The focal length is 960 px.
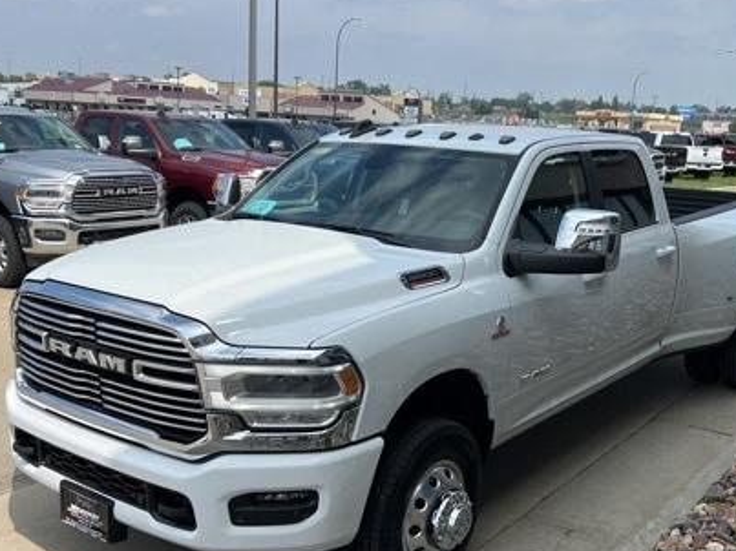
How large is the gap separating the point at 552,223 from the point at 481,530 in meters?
1.50

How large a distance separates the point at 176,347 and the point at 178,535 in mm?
653

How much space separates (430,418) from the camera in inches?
144

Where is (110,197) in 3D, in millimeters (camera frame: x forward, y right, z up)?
(10338, -2716, 816)

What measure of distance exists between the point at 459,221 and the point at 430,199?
0.80 feet

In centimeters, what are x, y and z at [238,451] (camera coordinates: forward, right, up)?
(323, -43, -59)

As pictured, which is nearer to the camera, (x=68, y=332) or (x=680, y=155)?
(x=68, y=332)

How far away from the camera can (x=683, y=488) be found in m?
5.07

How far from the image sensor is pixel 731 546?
406 centimetres

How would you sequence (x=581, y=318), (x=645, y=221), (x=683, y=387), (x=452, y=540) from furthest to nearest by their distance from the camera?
(x=683, y=387) → (x=645, y=221) → (x=581, y=318) → (x=452, y=540)

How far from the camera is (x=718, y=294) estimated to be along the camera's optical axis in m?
6.14

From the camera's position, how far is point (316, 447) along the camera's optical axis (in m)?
3.23

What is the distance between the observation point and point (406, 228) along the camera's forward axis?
170 inches

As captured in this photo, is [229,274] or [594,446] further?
[594,446]

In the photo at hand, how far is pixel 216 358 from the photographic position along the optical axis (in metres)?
3.14

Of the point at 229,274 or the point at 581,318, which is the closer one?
the point at 229,274

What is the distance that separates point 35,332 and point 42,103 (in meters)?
79.2

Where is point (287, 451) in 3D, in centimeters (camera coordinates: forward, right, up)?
(323, -27, -59)

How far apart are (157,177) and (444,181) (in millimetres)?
7063

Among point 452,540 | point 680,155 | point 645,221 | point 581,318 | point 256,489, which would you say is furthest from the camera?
point 680,155

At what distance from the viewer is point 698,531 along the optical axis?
4278 mm

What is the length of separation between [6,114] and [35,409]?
331 inches

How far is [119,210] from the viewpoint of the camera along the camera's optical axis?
411 inches
